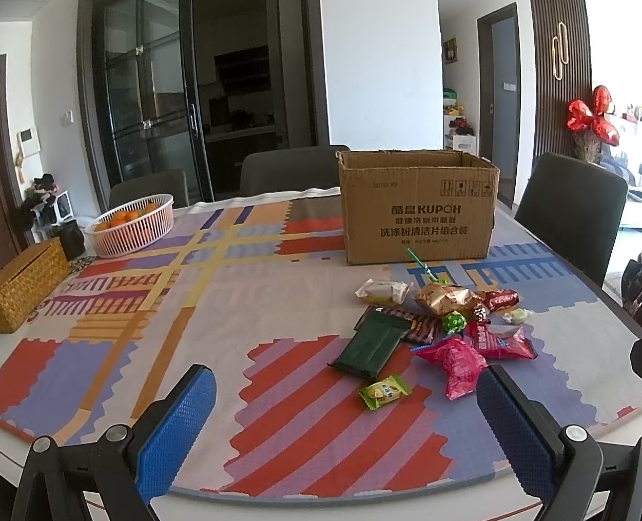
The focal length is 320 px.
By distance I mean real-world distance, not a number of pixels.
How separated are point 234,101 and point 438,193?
3698mm

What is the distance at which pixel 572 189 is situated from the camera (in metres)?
0.688

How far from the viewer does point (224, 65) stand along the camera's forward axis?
10.149ft

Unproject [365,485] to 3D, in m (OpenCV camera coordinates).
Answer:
(0.029, 0.164, 0.186)

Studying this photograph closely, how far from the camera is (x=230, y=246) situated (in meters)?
0.588

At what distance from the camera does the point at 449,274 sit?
431mm

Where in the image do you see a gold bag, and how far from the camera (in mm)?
(442,298), 316 mm

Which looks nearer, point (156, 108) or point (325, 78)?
point (325, 78)

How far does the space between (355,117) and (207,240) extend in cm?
114.7

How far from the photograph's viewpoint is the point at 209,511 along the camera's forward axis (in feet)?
0.566

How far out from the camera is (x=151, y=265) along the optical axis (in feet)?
1.845

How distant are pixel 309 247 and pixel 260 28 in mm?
3527

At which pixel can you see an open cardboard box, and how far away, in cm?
[416, 208], 42.4 cm

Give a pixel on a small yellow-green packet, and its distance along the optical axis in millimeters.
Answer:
(384, 392), 251 millimeters

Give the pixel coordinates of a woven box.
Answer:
[21,285]

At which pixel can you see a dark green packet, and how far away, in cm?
(373,351), 29.9 cm

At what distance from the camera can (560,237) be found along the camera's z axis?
725mm

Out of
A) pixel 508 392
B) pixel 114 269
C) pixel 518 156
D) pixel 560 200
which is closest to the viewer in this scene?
pixel 508 392

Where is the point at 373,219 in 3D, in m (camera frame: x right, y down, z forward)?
(0.073, -0.058, 0.435)

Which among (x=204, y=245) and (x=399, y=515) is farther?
(x=204, y=245)

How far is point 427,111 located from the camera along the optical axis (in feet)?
4.704

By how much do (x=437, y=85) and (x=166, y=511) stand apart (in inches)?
69.90
